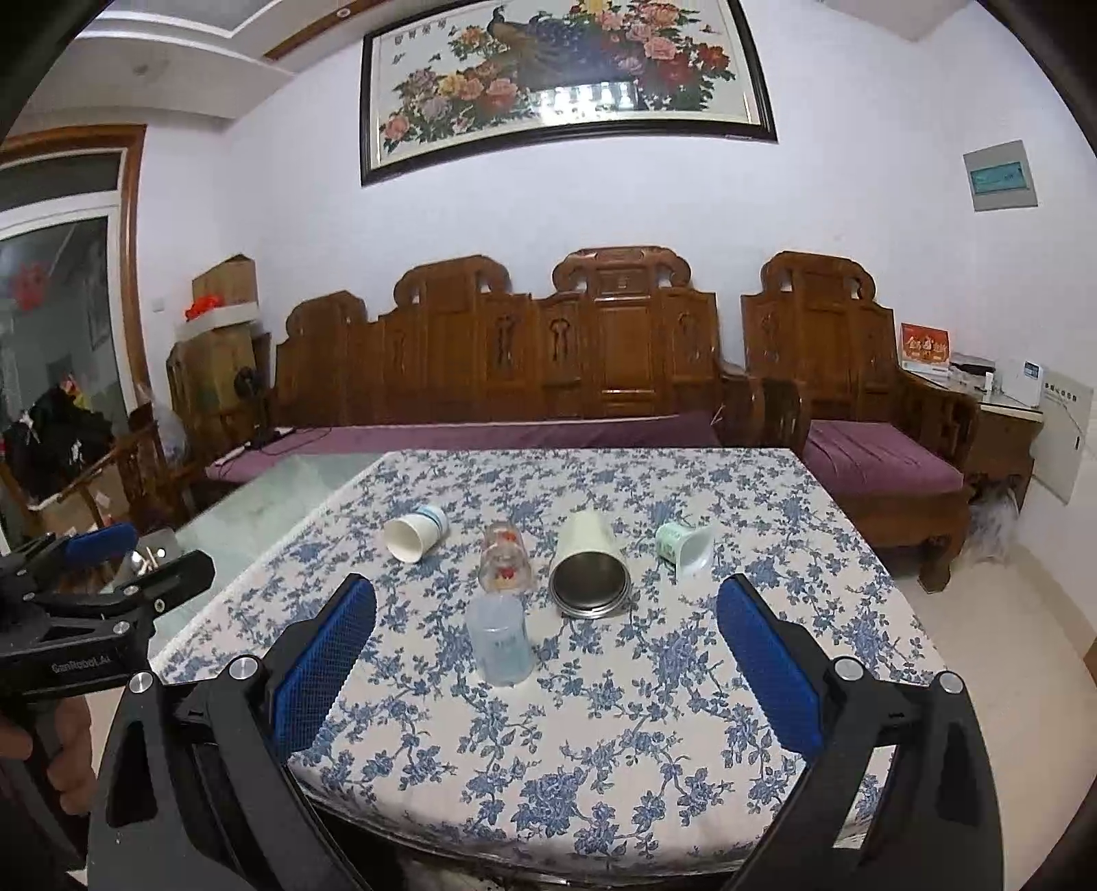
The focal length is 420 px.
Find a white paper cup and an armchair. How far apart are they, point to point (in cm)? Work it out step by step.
White paper cup: pixel (413, 533), depth ≈ 57.8 cm
Armchair: pixel (885, 441), depth ≈ 107.6 cm
Difference across the image ≈ 133.7 cm
Depth difference = 107.6 - 57.8 = 49.8 cm
Distance = sqrt(difference across the image^2 + depth difference^2) = sqrt(133.7^2 + 49.8^2) = 142.7 cm
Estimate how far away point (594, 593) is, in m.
0.480
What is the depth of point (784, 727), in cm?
6.7
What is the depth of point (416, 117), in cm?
136.4
